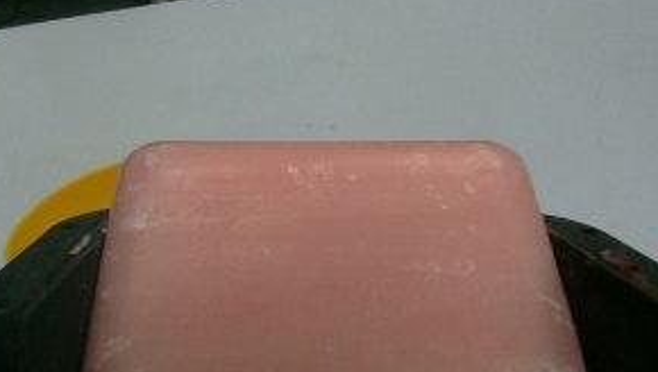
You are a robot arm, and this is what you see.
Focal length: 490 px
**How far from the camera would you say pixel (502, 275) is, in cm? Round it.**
Estimated at 8 cm.

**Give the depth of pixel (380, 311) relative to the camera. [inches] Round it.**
I'd say 3 in.

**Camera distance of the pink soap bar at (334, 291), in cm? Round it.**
7 cm, roughly.

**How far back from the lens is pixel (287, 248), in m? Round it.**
It's roughly 0.08 m from the lens.

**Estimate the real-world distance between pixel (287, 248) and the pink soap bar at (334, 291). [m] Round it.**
Around 0.01 m, point to point.

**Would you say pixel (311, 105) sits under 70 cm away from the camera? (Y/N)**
Y

